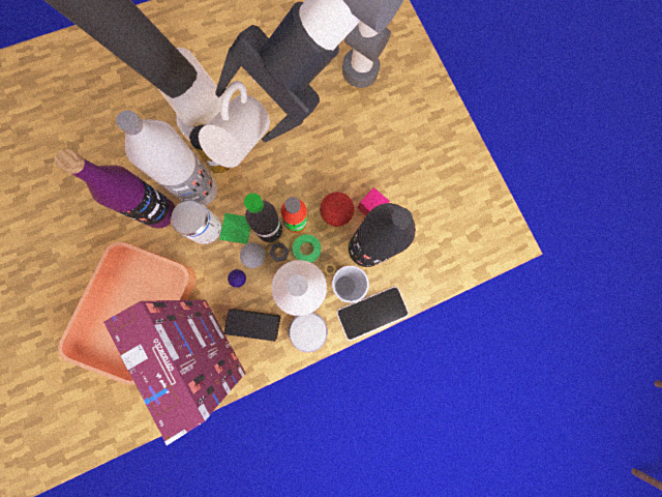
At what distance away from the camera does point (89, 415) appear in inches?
27.92

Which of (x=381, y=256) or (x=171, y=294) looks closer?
(x=381, y=256)

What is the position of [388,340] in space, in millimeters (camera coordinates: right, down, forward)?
(242, 386, 1433)

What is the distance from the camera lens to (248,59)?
0.403m

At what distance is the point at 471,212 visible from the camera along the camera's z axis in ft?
2.705

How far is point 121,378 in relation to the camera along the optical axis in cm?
67.7

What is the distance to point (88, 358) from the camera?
70.9 cm

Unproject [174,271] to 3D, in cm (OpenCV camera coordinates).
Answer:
(-35.0, 5.2, 75.9)

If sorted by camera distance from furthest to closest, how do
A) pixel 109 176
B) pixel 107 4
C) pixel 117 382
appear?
1. pixel 117 382
2. pixel 109 176
3. pixel 107 4

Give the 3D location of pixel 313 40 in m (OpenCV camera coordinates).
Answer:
(-0.018, -0.220, 0.360)

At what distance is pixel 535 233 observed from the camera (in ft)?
5.056

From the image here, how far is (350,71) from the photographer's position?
32.32 inches

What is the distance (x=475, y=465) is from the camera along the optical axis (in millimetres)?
1381

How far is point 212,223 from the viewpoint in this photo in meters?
0.709

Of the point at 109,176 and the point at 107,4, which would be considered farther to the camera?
the point at 109,176

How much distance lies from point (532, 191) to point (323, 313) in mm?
1308

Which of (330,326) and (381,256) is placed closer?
(381,256)

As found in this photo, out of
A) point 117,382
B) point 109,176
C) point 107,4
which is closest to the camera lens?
point 107,4

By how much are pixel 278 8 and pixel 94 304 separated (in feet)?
2.755

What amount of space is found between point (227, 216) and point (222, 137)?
33.5cm

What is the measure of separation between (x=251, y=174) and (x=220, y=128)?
345 mm

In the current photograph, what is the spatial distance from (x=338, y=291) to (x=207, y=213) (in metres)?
0.327

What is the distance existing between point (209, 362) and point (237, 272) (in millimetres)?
213
